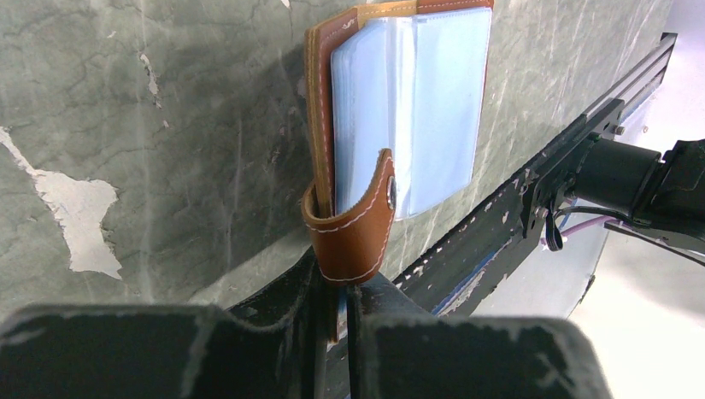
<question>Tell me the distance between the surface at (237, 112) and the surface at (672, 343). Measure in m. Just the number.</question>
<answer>1.067</answer>
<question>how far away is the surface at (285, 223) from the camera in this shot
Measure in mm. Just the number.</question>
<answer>154</answer>
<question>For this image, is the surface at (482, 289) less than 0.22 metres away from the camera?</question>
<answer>No.</answer>
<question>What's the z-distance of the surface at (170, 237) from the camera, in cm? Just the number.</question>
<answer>12.2</answer>
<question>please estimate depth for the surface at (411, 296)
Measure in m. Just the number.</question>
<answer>0.252</answer>
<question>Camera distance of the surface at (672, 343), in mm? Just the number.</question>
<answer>801</answer>
